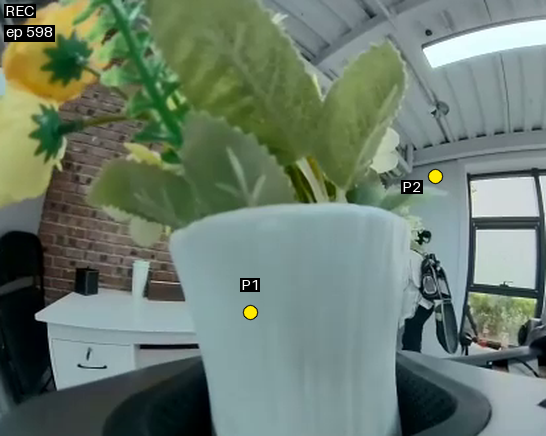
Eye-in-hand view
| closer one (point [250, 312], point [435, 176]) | point [250, 312] |
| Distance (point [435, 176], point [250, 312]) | 3.25 meters |
